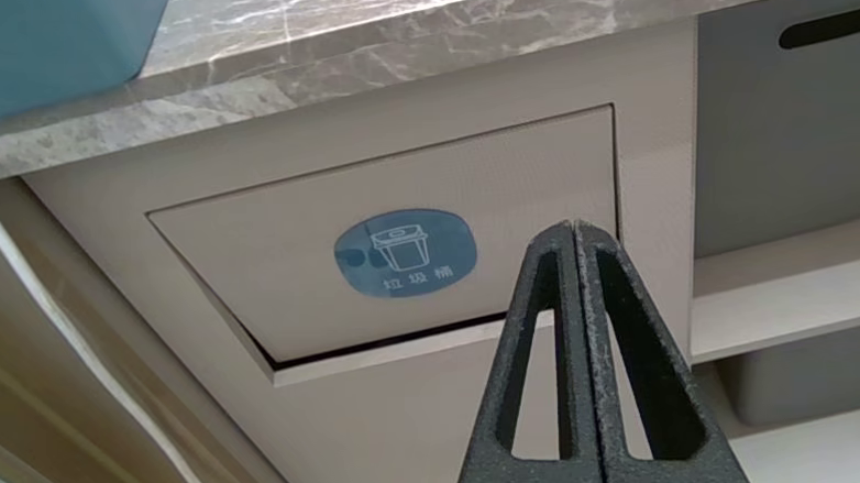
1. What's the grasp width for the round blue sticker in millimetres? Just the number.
99
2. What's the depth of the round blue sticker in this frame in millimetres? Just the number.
525
